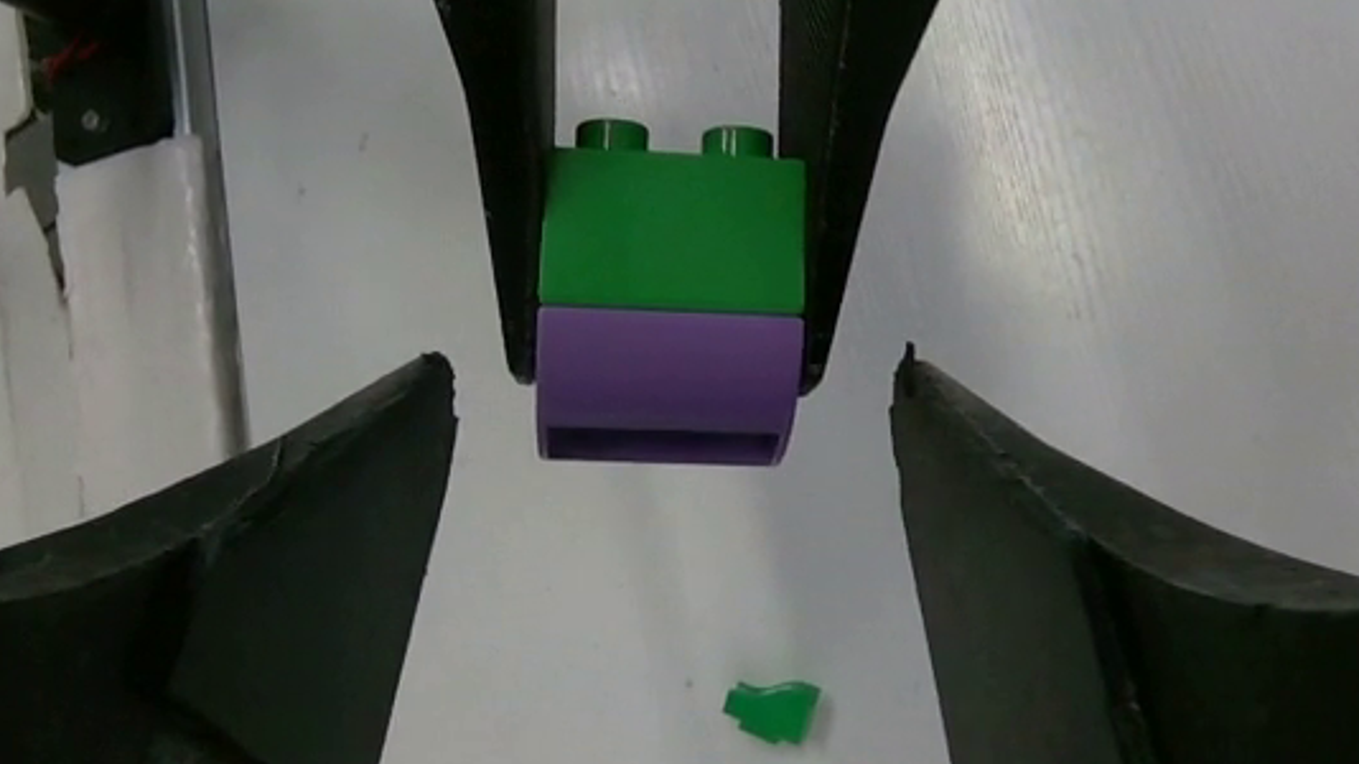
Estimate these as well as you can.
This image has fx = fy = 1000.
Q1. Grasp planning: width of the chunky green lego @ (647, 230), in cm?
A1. It measures about 1.9 centimetres.

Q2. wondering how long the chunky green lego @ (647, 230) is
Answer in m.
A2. About 0.031 metres.

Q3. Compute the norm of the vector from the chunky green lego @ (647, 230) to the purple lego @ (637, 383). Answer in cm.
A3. About 1.8 centimetres.

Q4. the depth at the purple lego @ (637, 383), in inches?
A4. Maybe 4.7 inches.

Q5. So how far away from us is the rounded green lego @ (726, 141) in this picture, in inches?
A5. I'd say 4.9 inches.

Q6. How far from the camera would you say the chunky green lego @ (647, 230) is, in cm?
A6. Depth: 11.9 centimetres.

